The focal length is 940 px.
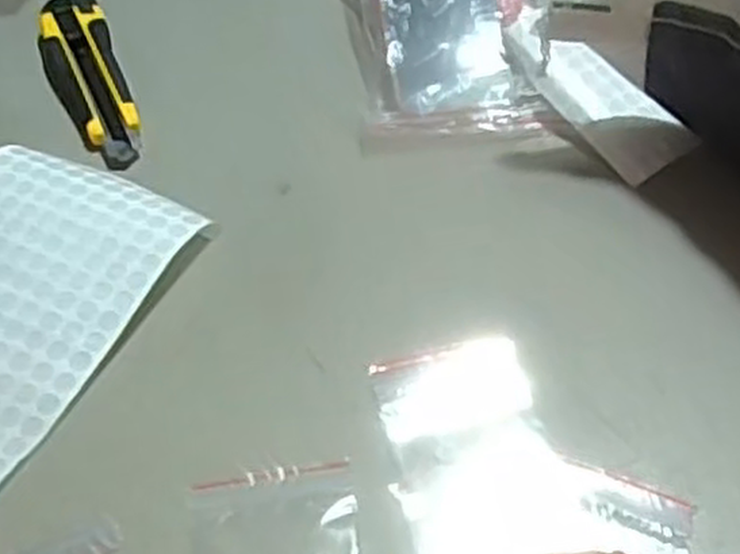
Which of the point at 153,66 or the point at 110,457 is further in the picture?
the point at 153,66

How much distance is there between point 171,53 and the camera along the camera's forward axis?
0.589 m

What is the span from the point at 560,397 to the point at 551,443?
23 millimetres

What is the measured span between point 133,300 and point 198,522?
0.118 metres

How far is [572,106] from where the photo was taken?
0.536 meters

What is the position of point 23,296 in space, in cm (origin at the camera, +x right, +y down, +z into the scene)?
(-16.3, 0.9, 45.6)

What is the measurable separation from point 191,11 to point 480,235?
10.42 inches

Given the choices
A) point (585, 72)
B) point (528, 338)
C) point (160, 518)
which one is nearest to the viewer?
point (160, 518)

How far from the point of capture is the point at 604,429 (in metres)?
0.410

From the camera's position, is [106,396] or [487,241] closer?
[106,396]

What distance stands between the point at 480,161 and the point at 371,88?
0.089 m

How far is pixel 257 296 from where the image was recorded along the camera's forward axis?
0.473m

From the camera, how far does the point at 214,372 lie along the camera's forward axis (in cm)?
44.0

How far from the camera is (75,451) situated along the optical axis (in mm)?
412

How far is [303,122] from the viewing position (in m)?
0.554

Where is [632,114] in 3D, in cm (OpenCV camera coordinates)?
(14.9, -9.3, 52.8)

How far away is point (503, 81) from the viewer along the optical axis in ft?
1.785

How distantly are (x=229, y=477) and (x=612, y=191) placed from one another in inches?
9.97

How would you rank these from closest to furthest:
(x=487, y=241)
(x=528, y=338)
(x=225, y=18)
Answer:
(x=528, y=338), (x=487, y=241), (x=225, y=18)

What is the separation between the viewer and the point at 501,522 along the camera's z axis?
1.268 feet

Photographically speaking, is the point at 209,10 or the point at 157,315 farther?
the point at 209,10

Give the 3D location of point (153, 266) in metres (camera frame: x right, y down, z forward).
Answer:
(-0.104, -0.005, 0.460)
